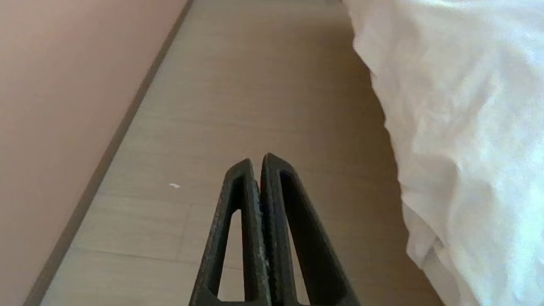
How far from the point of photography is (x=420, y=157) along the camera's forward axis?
0.525 meters

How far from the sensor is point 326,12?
2.296 meters

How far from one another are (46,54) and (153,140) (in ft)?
1.744

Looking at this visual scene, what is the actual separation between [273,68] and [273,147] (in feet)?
1.717

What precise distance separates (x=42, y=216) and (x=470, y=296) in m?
0.780

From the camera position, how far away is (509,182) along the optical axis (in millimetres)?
428

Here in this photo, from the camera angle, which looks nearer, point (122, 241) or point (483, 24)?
point (483, 24)

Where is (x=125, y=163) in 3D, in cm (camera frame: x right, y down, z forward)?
(-42.9, 3.0, 121.6)

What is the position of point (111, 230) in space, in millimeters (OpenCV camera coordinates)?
(-397, 192, 1011)

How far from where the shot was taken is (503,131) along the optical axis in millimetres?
454

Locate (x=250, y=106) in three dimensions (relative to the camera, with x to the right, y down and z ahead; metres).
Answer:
(-0.077, -0.162, 1.534)

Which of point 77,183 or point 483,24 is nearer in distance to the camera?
point 483,24

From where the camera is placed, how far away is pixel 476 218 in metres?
0.437

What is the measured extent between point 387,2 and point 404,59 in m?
0.180

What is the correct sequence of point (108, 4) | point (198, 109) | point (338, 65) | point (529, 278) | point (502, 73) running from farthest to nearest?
1. point (338, 65)
2. point (198, 109)
3. point (108, 4)
4. point (502, 73)
5. point (529, 278)

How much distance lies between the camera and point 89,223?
3.350 feet

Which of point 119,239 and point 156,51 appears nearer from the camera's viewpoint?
point 119,239

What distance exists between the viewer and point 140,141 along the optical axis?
1303mm

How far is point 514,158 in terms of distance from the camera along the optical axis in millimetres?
435

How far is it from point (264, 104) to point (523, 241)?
3.892ft

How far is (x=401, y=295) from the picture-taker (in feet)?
3.172

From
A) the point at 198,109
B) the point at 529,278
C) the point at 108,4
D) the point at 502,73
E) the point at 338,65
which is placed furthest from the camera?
the point at 338,65

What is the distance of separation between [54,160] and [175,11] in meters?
1.223
